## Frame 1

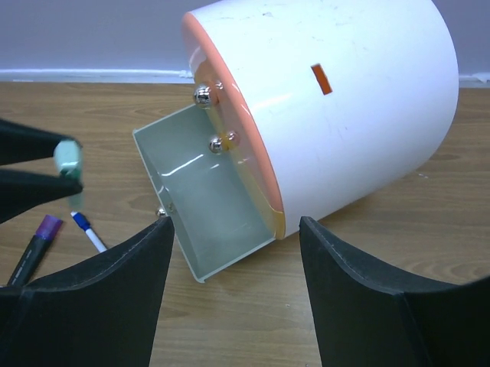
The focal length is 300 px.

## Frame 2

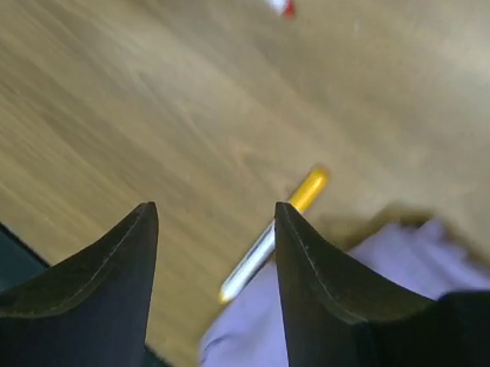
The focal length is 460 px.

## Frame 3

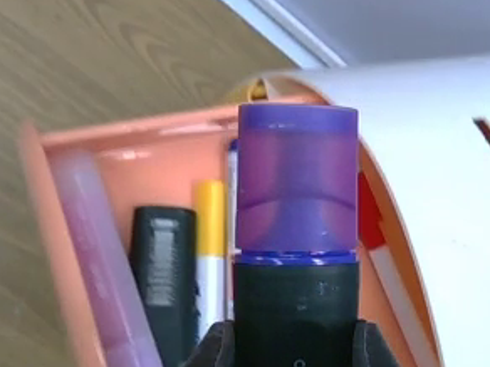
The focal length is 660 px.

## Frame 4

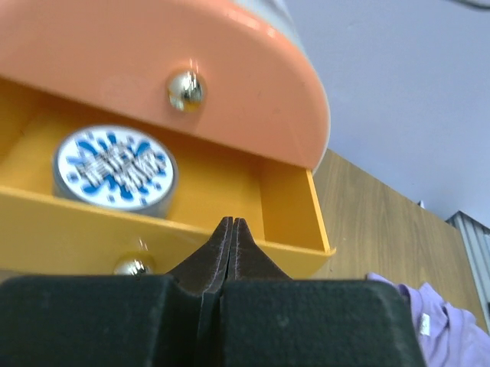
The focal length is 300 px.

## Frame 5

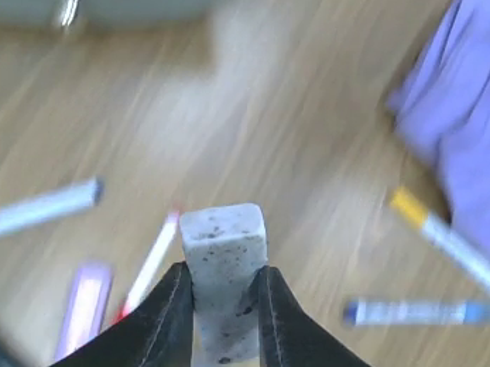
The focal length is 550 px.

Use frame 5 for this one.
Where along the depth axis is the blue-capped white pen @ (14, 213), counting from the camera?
14.1 in.
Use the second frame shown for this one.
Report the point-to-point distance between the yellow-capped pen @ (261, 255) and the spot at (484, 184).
5.8 in.
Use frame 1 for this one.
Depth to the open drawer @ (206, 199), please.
16.6 in.
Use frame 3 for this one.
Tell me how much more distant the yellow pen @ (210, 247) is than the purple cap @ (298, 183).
5.3 in.
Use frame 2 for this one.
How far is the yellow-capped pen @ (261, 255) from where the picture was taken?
12.6 in.
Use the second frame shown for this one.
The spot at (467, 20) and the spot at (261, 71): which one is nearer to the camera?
The spot at (467, 20).
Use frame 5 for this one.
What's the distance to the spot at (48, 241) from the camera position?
14.5 in.
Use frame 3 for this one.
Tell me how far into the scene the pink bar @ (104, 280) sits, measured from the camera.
8.9 in.
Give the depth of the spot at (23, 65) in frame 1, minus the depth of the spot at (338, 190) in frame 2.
11.6 in.
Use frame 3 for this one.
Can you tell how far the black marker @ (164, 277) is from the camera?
10.0 in.
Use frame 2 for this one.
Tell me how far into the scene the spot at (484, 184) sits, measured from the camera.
11.0 in.
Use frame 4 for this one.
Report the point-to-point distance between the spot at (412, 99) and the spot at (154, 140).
21.0 in.
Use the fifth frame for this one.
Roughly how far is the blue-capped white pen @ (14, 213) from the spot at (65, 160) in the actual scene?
1.9 in.
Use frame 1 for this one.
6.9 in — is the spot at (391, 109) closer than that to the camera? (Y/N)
N.
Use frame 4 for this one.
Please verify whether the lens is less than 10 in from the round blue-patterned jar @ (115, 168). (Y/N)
Y.
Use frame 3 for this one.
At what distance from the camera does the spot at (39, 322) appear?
16.2 in.
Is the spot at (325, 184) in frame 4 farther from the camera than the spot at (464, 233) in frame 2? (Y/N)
Y.
